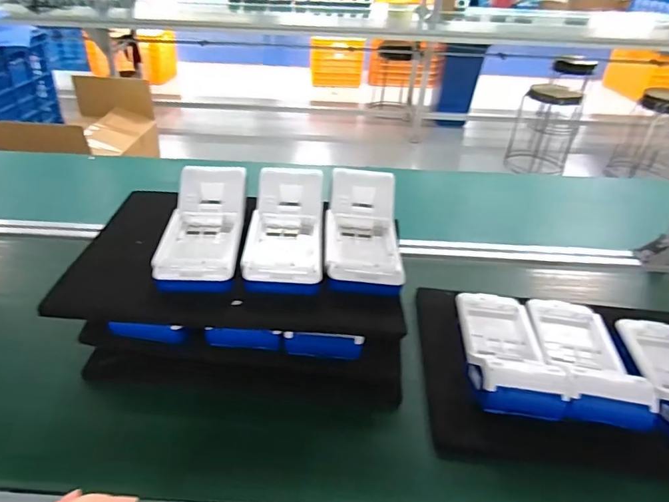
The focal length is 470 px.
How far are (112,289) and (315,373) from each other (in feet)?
0.81

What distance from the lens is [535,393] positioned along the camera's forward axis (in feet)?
1.51

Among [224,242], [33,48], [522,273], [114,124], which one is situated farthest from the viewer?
[114,124]

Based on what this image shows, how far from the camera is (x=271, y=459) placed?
1.635ft

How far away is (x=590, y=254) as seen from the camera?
84.7 cm

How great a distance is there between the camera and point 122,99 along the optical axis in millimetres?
2013

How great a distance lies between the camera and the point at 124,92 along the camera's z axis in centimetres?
200.9

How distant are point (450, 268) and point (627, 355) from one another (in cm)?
87.5

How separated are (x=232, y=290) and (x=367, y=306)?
136 mm

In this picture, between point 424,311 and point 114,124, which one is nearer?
point 424,311

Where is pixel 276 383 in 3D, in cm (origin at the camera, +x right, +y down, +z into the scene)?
(-6.4, 14.5, 51.4)

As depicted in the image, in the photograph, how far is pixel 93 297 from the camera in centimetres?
49.5

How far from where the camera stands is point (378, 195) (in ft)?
1.87

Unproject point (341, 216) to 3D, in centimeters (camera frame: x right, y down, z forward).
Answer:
(0.8, -4.1, 56.1)

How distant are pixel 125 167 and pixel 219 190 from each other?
1568mm

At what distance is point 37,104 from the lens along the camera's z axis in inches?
71.97

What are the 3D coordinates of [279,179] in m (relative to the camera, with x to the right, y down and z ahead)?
(-0.067, -0.086, 0.566)

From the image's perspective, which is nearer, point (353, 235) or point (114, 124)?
point (353, 235)

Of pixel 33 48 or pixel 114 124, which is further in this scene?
pixel 114 124

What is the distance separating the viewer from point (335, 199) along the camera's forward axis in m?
0.57

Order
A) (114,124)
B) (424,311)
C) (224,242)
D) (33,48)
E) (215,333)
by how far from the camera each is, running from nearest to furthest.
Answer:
(215,333), (224,242), (424,311), (33,48), (114,124)

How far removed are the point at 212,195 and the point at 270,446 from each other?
291 millimetres

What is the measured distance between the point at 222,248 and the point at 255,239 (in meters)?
0.04
